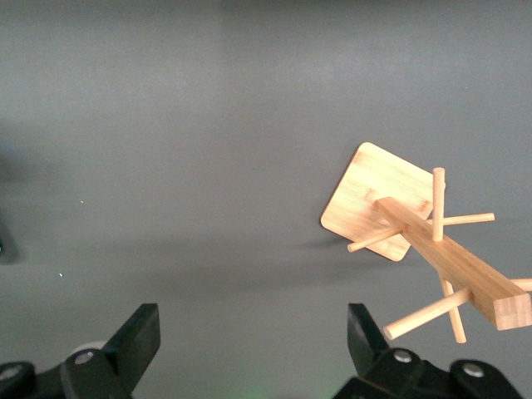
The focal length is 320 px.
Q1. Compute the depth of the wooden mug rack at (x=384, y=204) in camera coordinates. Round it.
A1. Somewhere near 51 centimetres.

